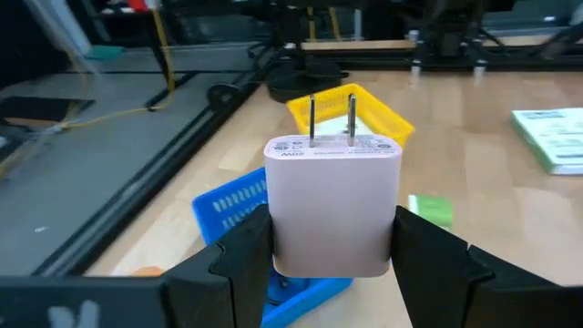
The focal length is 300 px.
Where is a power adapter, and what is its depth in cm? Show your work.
Position in the image: (331, 172)
Opposite edges: (266, 187), (398, 185)
Apparent size = √((398 - 266)² + (187 - 185)²) = 132 px
Real size ≈ 3.9 cm
Depth = focal length · real size / apparent size = 300 · 3.9 / 132 = 8.9 cm
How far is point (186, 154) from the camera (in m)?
0.45
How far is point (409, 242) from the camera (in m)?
0.08
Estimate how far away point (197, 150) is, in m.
0.47
